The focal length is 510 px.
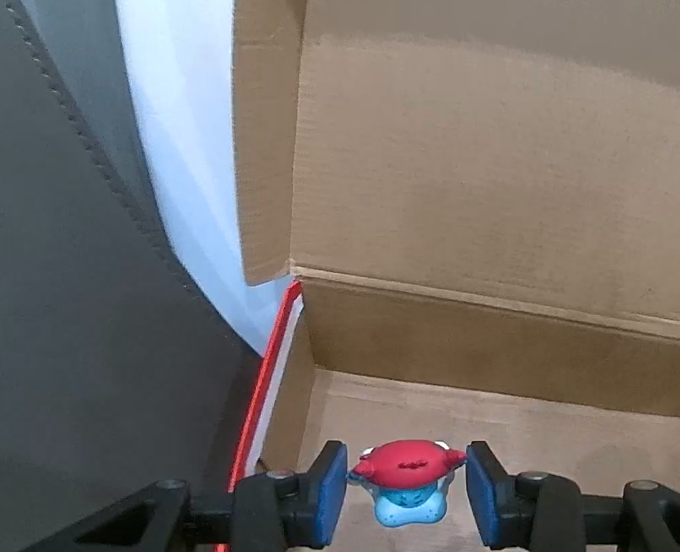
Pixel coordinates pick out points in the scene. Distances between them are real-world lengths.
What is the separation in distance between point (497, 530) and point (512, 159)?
173 millimetres

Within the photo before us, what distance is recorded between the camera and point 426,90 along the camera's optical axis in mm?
204

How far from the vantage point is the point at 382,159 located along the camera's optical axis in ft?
0.74

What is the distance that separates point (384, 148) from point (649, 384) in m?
0.23

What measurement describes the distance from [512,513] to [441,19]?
186mm

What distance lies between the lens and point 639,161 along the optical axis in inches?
7.77

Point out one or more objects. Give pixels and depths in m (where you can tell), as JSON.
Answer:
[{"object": "white wall", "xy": [171, 85]}, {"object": "box floor", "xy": [549, 443], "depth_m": 0.296}]

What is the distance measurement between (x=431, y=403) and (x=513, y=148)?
0.18m

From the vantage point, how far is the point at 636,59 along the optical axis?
175 mm

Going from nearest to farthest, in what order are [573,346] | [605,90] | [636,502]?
[636,502] < [605,90] < [573,346]

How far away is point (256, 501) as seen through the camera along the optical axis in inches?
3.41

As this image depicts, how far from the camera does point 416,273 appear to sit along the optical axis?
0.25m

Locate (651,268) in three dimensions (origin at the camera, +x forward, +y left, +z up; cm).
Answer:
(22.0, -16.2, 0.8)

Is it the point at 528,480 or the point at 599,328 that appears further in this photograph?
the point at 599,328

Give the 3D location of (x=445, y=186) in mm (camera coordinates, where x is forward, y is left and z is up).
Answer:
(226, -49, 43)

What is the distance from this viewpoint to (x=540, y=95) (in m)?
0.20

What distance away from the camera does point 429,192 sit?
8.98 inches

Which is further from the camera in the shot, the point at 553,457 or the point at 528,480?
the point at 553,457
